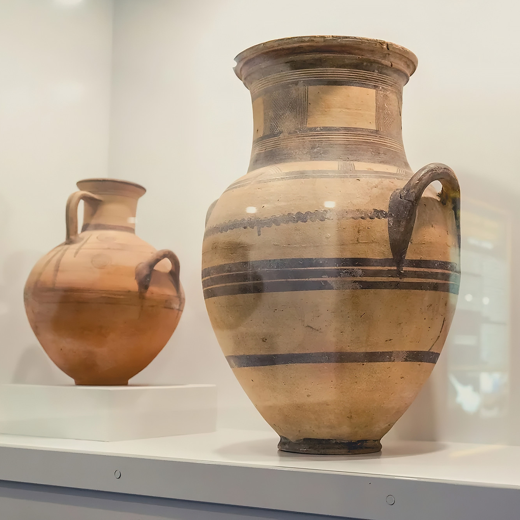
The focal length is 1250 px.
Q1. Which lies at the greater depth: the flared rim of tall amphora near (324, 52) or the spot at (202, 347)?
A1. The spot at (202, 347) is the farther one.

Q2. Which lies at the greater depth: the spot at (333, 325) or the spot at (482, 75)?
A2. The spot at (482, 75) is the farther one.

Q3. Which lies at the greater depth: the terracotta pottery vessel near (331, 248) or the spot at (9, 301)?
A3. The spot at (9, 301) is the farther one.

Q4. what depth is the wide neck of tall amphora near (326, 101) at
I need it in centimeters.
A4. The depth is 187 cm.

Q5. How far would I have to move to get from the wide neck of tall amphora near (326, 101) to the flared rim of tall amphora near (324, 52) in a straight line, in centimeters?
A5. Looks like 7 cm.

